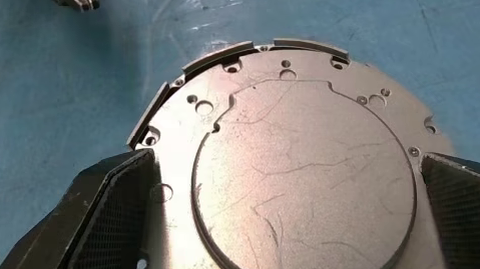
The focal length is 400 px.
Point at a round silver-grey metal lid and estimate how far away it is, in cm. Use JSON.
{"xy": [291, 247], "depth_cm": 8.3}
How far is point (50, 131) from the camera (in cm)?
18.2
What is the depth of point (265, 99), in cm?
10.5
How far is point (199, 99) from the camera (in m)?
0.111
